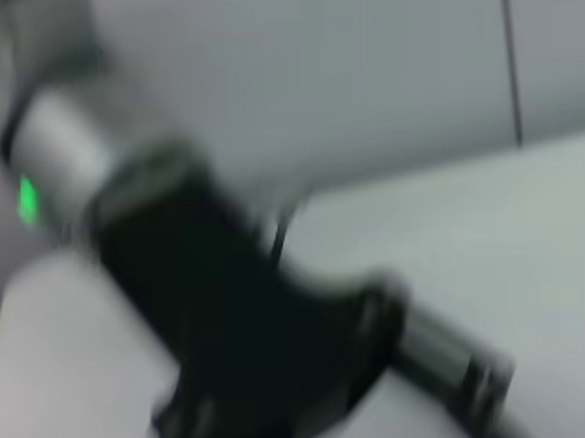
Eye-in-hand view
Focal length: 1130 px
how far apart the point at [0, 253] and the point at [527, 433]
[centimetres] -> I get 37.6 centimetres.
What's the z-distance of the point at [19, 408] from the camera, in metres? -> Somewhere near 0.622 metres.
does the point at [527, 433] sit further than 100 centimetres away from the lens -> No
